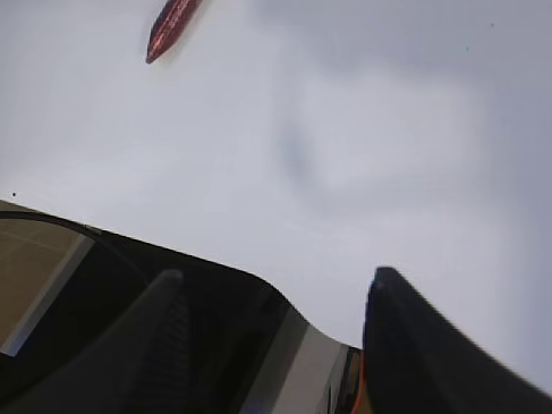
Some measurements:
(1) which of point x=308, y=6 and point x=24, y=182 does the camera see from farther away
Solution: point x=24, y=182
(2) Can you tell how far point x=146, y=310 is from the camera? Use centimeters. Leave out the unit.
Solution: 10.0
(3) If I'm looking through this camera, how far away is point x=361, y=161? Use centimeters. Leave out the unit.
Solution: 29.3
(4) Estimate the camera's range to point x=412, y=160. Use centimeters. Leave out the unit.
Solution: 28.7
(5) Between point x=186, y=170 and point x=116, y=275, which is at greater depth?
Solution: point x=116, y=275
